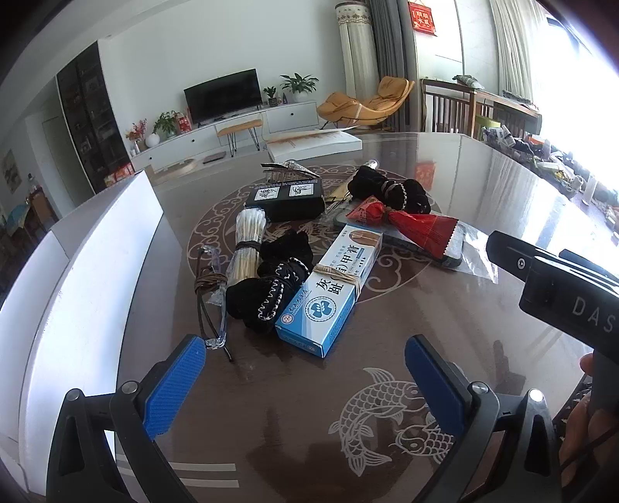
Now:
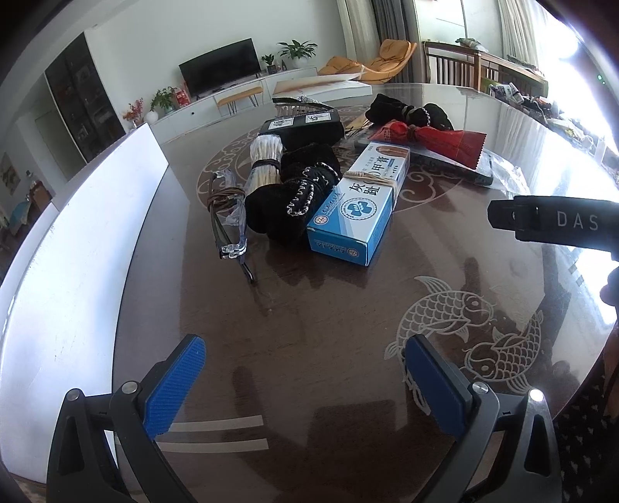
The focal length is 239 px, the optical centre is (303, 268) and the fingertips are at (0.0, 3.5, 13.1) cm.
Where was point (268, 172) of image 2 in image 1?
[249, 257]
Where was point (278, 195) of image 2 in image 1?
[253, 294]
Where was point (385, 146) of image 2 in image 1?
[358, 230]
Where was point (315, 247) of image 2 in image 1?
[283, 338]
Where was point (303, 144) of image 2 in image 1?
[286, 217]
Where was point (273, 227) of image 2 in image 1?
[248, 320]
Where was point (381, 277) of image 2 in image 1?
[336, 366]
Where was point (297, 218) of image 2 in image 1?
[265, 321]
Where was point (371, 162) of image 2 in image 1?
[341, 253]
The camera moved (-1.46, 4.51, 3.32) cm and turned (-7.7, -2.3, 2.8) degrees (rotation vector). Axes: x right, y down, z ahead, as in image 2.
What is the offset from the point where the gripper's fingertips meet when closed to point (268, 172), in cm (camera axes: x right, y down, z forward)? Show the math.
In image 1: (249, 257)
Lens distortion: too large to triangulate
Depth by eye ≈ 19.9 cm
Right of the camera ≈ -3.1 cm
Down from the camera ≈ -8.5 cm
Offset = (right, down, depth) - fingertips = (-3.1, -8.5, 19.9) - (0.0, 3.5, 13.1) = (-3.1, -12.0, 6.8) cm
Is that point where the fingertips would close? no
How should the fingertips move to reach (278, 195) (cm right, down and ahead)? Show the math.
In image 1: (253, 294)
Lens distortion: small
With the camera's turn undone = (253, 294) rotated by (7.7, 2.3, -2.8) degrees = (264, 264)
Disparity in y = 264 - 195 = 69 px
Pixels from centre = 264 - 268 = -4 px
Depth = (focal length * move down - pixels from centre * move ahead) / disparity = (239 * 4.51 - (-4) * 3.32) / 69 = (1077.89 - (-13.28)) / 69 = 1091.17 / 69 = 15.8 cm
Right of the camera ≈ -1.7 cm
Down from the camera ≈ -5.0 cm
Offset = (right, down, depth) - fingertips = (-1.7, -5.0, 15.8) - (0.0, 3.5, 13.1) = (-1.7, -8.5, 2.7) cm
Is that point where the fingertips would close? no
